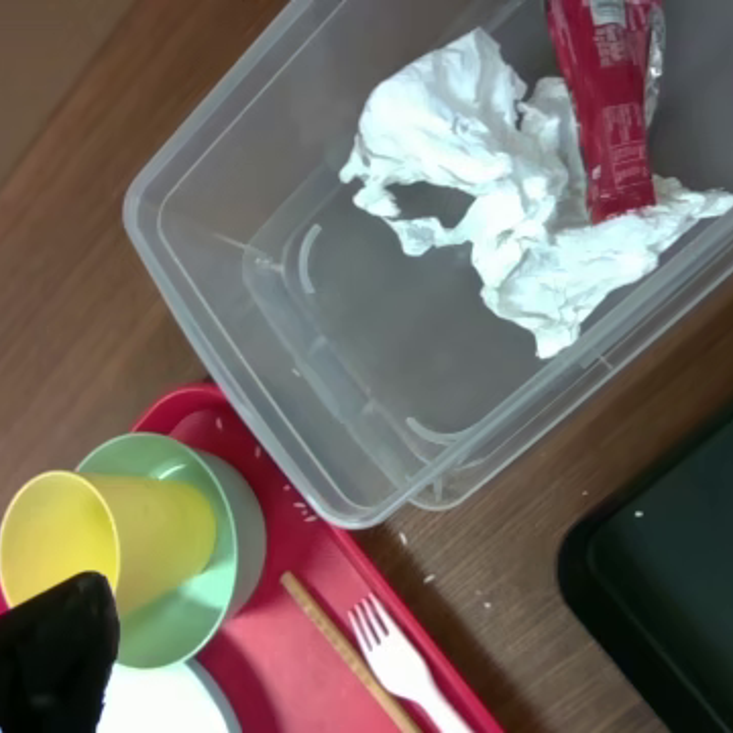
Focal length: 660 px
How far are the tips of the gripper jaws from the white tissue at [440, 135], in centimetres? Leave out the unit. 23
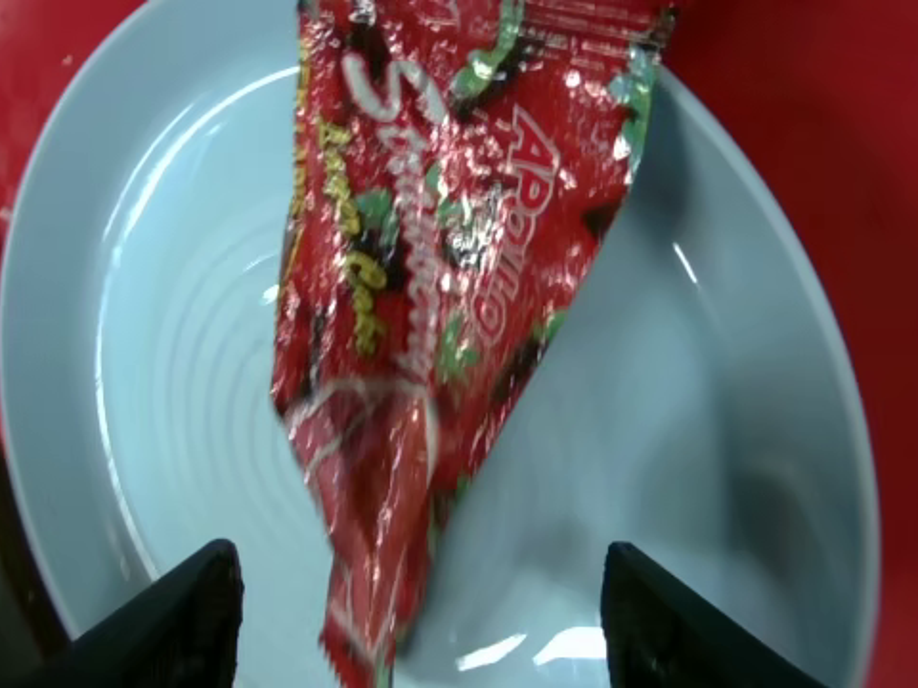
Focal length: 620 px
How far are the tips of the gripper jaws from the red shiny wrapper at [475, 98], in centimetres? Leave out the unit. 7
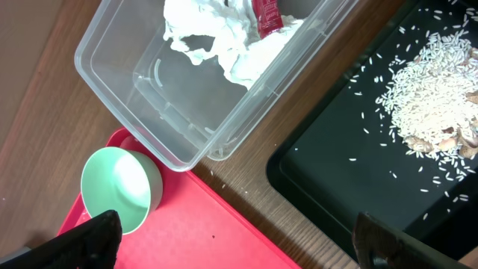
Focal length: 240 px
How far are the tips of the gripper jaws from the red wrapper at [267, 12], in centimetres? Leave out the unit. 23
